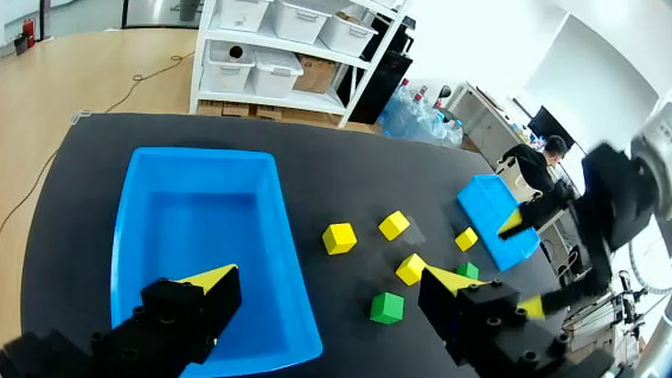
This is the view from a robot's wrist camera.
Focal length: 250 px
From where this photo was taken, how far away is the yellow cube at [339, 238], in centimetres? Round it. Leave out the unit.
31

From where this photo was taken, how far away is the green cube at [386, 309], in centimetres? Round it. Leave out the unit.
26

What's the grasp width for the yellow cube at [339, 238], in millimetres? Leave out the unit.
40

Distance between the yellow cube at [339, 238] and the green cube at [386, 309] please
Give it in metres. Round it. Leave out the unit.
0.11

